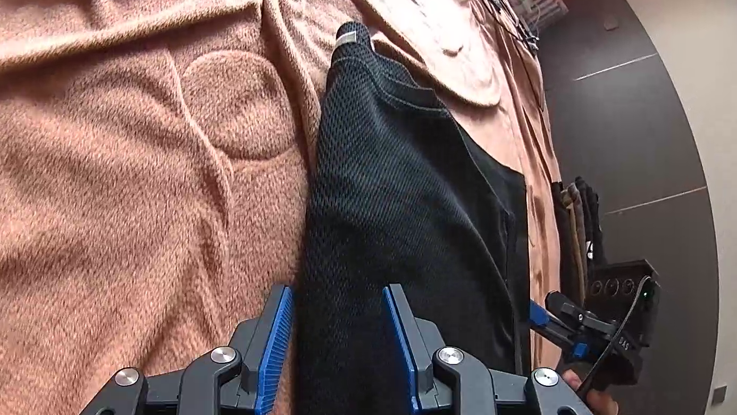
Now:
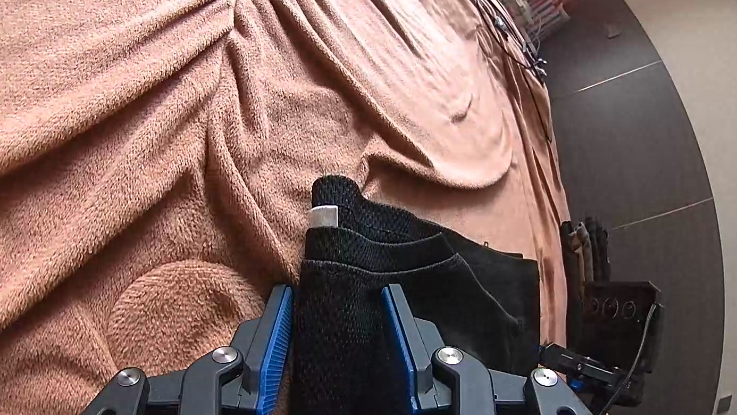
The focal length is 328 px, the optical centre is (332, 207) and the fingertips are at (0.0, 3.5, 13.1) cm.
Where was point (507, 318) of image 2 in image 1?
[497, 202]
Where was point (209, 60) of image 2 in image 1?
out of view
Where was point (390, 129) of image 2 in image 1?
[392, 33]
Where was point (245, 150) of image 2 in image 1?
[290, 7]
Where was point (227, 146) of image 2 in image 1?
[278, 3]
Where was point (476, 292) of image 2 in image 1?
[468, 162]
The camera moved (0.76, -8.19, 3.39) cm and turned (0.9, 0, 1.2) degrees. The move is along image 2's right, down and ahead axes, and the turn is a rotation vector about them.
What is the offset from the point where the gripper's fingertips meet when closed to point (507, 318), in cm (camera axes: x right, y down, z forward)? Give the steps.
In image 1: (497, 202)
Lens distortion: too large to triangulate
Estimated depth ≈ 19.5 cm
Right of the camera ≈ 12.1 cm
Down from the camera ≈ 7.7 cm
From the fingertips = (right, down, depth) − fingertips = (12.1, 7.7, 19.5) − (0.0, 3.5, 13.1) = (12.1, 4.2, 6.4) cm
Is that point where the fingertips would close? no
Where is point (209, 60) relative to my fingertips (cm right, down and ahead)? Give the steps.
In image 1: out of view, so can't triangulate
Estimated depth ≈ 12.3 cm
Right of the camera ≈ -5.3 cm
Down from the camera ≈ -6.3 cm
From the fingertips = (right, down, depth) − fingertips = (-5.3, -6.3, 12.3) − (0.0, 3.5, 13.1) = (-5.3, -9.8, -0.8) cm
Is that point where the fingertips would close? no
